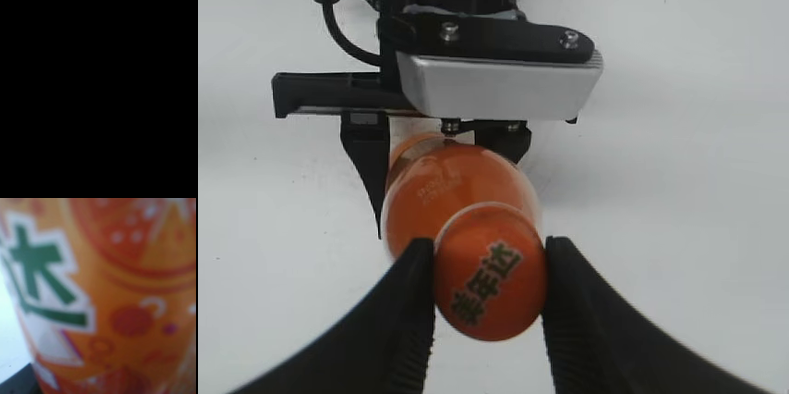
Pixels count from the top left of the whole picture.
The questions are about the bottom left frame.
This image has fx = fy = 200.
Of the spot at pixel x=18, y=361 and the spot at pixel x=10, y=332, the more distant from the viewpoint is the spot at pixel x=10, y=332.
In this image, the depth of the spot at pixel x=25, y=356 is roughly 18.8 cm.
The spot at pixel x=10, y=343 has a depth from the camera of 20.0 cm.
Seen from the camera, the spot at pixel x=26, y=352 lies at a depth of 19.2 cm.
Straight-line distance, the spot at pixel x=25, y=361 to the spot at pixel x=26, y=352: 1.0 cm.
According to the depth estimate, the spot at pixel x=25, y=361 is 18.4 cm from the camera.
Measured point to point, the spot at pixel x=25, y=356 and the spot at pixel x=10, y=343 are 2.4 cm apart.
